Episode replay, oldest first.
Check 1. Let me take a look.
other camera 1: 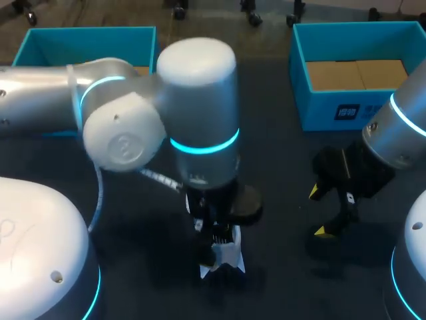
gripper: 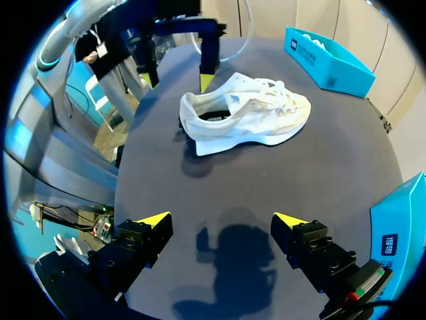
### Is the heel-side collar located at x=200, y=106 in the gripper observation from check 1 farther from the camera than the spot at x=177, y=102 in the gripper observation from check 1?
No.

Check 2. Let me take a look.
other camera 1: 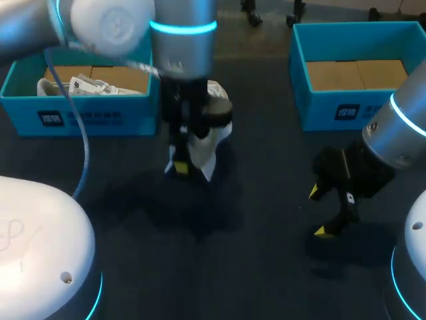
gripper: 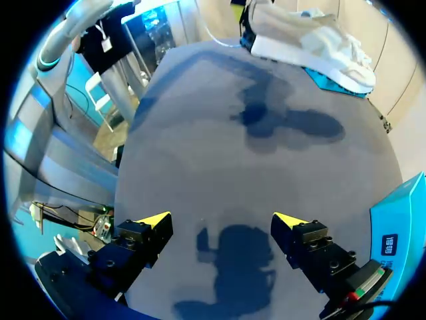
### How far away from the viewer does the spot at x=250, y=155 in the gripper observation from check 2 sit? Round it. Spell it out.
Twenty-eight centimetres.

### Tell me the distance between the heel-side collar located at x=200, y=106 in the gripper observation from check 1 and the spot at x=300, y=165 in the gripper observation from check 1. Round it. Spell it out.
Twenty-three centimetres.

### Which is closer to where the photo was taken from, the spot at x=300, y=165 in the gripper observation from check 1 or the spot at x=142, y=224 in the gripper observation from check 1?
The spot at x=142, y=224 in the gripper observation from check 1.

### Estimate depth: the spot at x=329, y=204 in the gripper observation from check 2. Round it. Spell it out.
Twenty-two centimetres.

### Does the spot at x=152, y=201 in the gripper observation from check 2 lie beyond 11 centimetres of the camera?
Yes.

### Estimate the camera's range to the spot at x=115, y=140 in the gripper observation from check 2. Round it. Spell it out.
One hundred forty-one centimetres.

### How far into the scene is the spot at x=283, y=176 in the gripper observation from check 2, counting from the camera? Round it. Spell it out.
Twenty-six centimetres.

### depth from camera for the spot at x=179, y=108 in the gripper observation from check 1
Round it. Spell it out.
Thirty-six centimetres.

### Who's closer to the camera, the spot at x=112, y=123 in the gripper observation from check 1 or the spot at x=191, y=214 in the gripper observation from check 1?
The spot at x=191, y=214 in the gripper observation from check 1.

